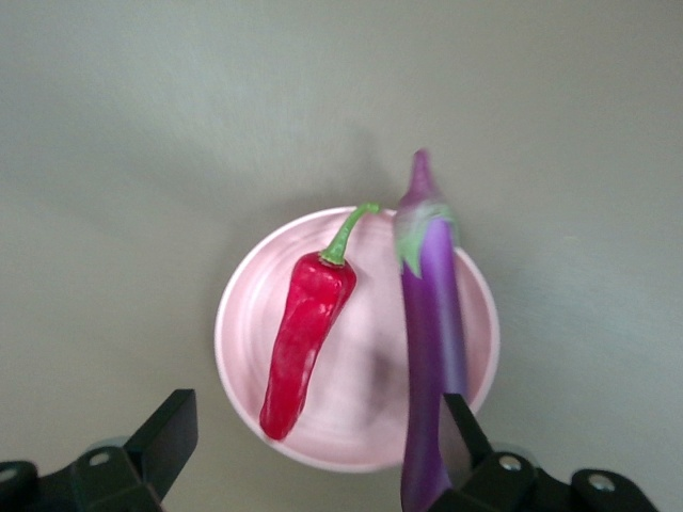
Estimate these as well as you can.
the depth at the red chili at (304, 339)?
10.6 in
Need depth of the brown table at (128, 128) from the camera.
11.4 in
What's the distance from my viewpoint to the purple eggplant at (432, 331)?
9.9 in
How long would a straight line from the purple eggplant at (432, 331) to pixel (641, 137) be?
8.2 in
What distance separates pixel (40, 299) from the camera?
12.3 in
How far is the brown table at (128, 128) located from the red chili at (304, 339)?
7.6 in
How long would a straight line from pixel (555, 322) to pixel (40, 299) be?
15.5 in
